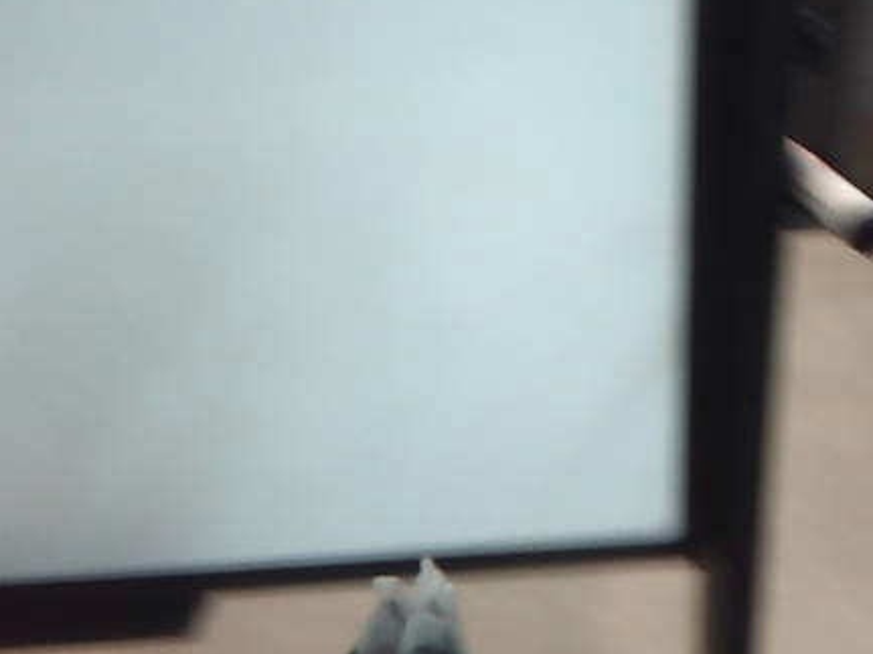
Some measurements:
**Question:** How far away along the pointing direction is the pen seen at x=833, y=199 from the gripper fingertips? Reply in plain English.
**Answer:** Moving straight along its axis, the tool tip reaches the level of the pen seen at x=833, y=199 after 0.210 m.

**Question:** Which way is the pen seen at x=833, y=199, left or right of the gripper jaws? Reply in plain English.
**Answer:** Relative to my fingers, the pen seen at x=833, y=199 is on my right.

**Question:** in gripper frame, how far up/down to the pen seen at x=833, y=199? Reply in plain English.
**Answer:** The gripper's vertical error to the pen seen at x=833, y=199, expressed in its own frame, is 0.059 m down.

